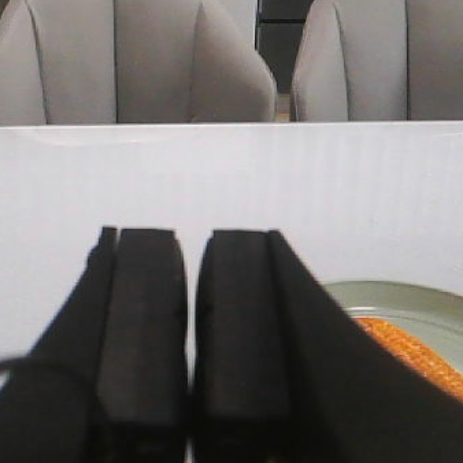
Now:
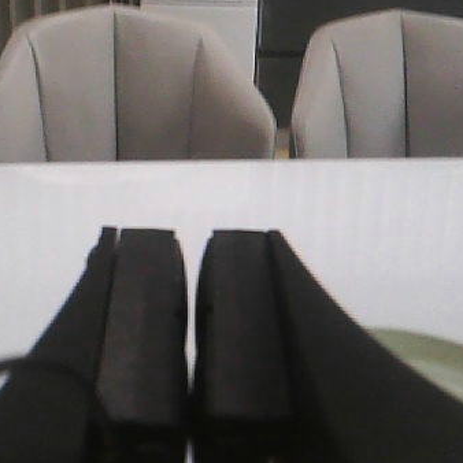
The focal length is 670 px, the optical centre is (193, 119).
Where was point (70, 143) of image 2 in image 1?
[70, 106]
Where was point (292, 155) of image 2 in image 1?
[293, 119]
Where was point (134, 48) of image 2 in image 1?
[134, 13]
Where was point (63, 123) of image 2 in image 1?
[63, 88]
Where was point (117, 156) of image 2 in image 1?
[117, 120]
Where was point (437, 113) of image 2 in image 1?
[439, 78]
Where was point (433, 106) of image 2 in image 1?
[435, 71]
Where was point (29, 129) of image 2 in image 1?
[29, 94]
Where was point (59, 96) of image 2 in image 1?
[59, 61]
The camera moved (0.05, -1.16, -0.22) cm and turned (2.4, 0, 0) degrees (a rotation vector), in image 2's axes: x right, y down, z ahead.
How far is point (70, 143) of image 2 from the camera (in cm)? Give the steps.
Same point in image 1: (70, 106)
Lens distortion: small
Corrected for the turn = (70, 106) rotated by (-2.4, 0, 0) degrees = (70, 134)
Parallax in y = 134 − 143 = -9 px, too small to triangulate
Depth ≈ 110.8 cm
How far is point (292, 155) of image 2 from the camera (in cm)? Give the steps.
Same point in image 1: (293, 119)
Lens distortion: small
Corrected for the turn = (293, 119) rotated by (-2.4, 0, 0) degrees = (293, 147)
Parallax in y = 147 − 155 = -8 px, too small to triangulate
Depth ≈ 110.8 cm
